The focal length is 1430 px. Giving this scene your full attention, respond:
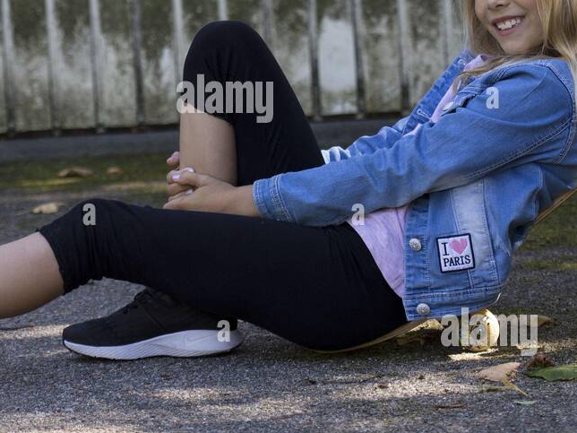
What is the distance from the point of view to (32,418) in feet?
8.68

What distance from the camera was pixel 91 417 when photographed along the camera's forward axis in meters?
2.64

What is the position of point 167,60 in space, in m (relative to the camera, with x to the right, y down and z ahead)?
(-0.47, -0.60, 5.50)

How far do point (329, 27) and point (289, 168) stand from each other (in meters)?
2.55

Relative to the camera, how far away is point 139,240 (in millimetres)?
2783

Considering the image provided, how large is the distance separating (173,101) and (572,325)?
8.78 feet

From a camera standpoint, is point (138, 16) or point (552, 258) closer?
point (552, 258)

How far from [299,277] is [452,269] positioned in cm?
30

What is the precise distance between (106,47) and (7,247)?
2797 millimetres

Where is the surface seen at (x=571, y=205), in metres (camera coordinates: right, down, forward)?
(0.89, -0.04, 4.55)

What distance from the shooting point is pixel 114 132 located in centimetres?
559

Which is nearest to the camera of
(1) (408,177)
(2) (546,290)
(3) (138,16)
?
(1) (408,177)

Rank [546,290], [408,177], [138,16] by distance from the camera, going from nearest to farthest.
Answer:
[408,177], [546,290], [138,16]

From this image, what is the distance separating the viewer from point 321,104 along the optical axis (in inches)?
218

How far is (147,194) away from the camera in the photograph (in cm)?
478

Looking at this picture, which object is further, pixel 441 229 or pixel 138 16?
pixel 138 16

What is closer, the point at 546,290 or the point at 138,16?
the point at 546,290

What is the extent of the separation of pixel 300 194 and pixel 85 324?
1.87 feet

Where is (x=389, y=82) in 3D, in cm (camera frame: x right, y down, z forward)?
(39, -52, 555)

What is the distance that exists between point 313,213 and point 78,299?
3.39ft

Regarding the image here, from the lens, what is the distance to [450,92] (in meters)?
3.04

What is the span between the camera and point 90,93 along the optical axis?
18.1 ft

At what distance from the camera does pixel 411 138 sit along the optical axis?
277 cm
